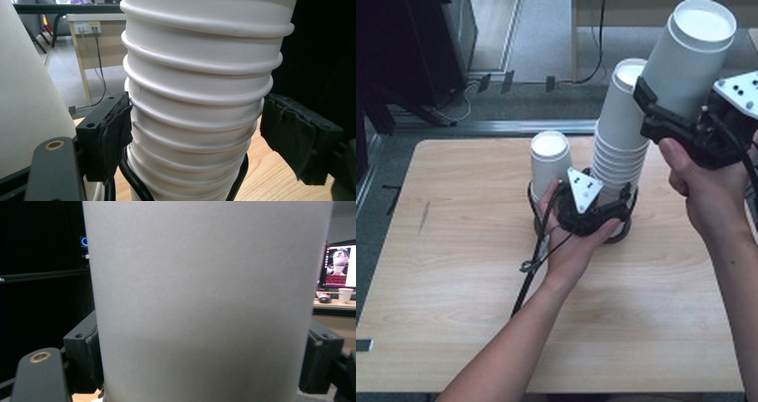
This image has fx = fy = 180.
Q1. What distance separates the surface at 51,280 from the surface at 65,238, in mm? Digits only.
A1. 298

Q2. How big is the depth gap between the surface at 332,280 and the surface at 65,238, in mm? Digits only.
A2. 369

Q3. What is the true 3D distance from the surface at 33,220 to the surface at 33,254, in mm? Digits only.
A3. 196

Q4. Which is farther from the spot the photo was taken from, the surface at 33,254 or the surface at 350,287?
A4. surface at 350,287

